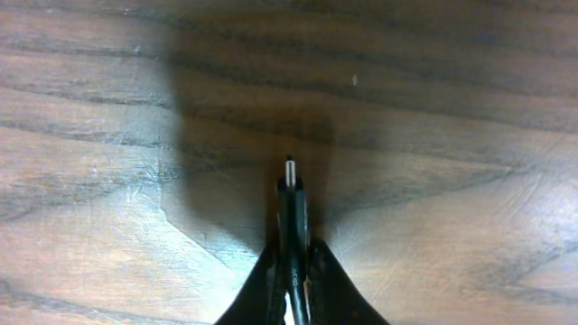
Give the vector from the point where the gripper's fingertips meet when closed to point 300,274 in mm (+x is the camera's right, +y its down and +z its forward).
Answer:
(4, 0, -6)

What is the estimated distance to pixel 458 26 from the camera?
0.220ft

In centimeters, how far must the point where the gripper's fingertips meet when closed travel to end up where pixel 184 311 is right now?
4.6

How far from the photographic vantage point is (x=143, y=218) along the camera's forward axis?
3.49 inches

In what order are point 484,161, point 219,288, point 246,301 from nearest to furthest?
point 246,301, point 484,161, point 219,288

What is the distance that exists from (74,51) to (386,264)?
0.109 metres

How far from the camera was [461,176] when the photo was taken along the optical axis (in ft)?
0.281

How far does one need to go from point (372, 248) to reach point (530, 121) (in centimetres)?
5.8

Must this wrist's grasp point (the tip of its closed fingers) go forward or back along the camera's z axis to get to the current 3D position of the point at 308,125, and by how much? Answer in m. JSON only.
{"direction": "back", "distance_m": 0.018}

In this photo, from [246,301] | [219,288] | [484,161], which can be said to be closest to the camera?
[246,301]

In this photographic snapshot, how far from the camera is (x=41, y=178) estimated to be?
0.081m

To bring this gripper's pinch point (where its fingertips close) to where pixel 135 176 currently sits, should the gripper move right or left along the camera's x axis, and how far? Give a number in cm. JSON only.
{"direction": "left", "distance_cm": 4.2}

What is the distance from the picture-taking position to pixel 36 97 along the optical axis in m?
0.071

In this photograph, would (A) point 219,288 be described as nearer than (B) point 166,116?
No

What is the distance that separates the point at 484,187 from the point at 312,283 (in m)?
0.060

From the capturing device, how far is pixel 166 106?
7.3cm

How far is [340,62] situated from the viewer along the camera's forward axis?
7.0cm

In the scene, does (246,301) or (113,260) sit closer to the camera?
(246,301)

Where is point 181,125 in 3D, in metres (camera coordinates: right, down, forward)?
(-0.027, -0.009, 0.075)

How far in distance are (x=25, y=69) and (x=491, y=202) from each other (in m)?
0.132

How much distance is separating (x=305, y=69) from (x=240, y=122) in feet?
0.069

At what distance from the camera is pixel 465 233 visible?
96 mm

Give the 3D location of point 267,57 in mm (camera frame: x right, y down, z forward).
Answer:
(-4, -24, 69)

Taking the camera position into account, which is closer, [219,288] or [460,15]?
[460,15]

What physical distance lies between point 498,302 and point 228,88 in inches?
5.10

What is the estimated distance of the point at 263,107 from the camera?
0.074 meters

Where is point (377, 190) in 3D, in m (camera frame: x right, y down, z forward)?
(0.027, 0.009, 0.087)
